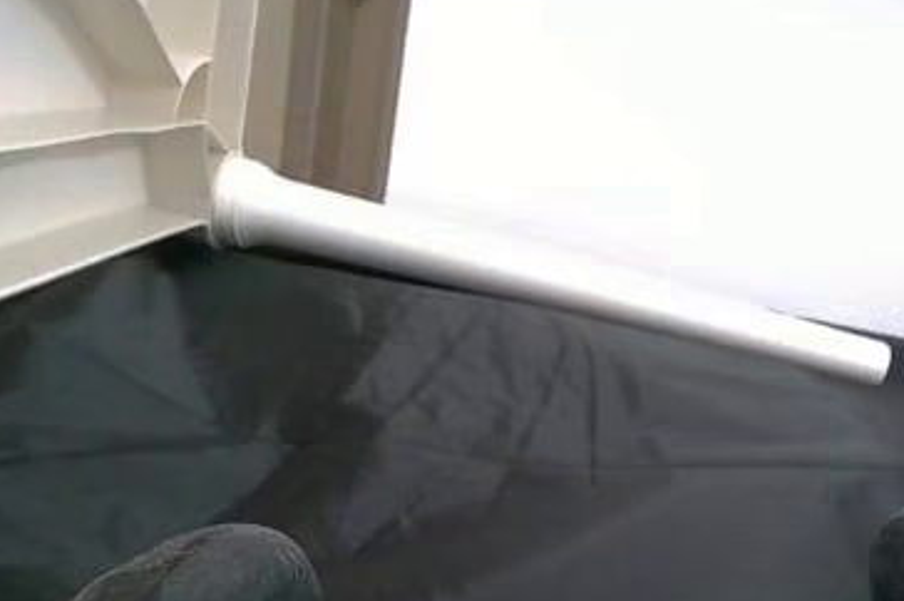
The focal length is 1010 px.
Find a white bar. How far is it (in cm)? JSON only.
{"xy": [259, 209], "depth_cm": 52.0}
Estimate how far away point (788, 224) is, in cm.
58.7
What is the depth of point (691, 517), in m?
0.312
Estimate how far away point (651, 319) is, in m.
0.512
